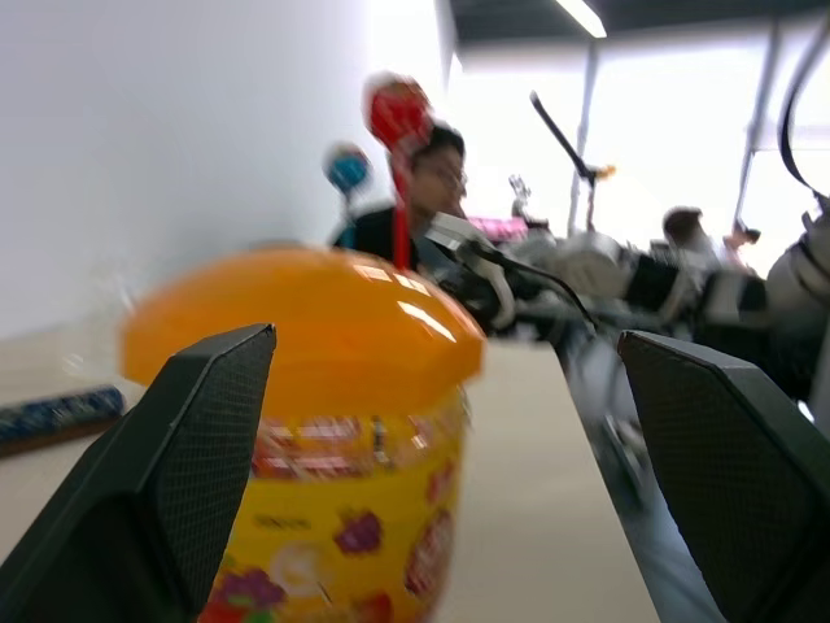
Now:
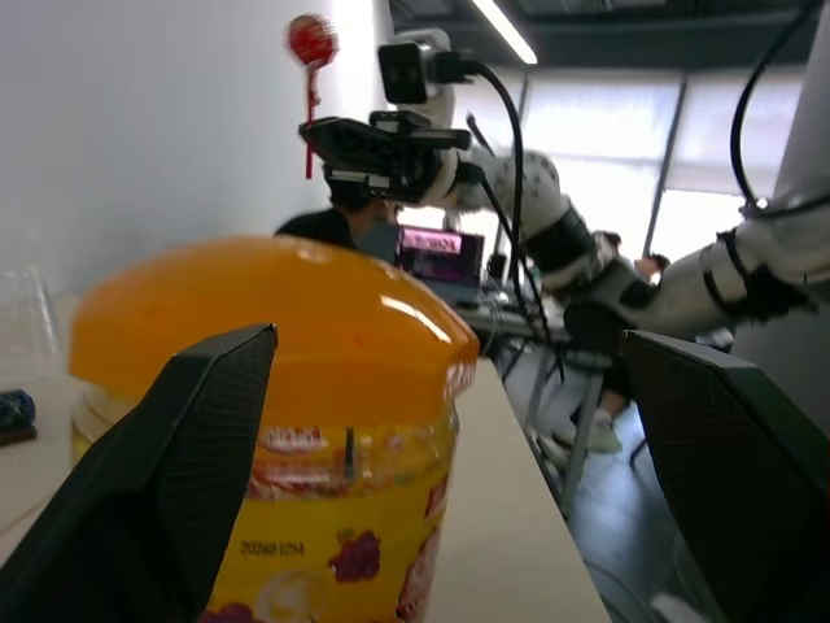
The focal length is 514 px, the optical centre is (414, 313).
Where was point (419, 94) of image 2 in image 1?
moved
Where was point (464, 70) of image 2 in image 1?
moved
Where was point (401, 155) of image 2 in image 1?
moved
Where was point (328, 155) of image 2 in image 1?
moved
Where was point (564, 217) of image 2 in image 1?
moved
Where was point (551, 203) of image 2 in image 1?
moved
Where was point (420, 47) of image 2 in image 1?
moved
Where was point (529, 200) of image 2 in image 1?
moved
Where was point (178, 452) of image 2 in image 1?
on the gripper
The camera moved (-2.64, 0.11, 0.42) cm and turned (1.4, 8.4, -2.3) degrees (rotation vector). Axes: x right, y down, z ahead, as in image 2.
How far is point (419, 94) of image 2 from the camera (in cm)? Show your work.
In image 1: it moved, so can't triangulate
Depth by eye ≈ 37.8 cm
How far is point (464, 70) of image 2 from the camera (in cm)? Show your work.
In image 1: it moved, so can't triangulate
Depth by eye ≈ 37.1 cm
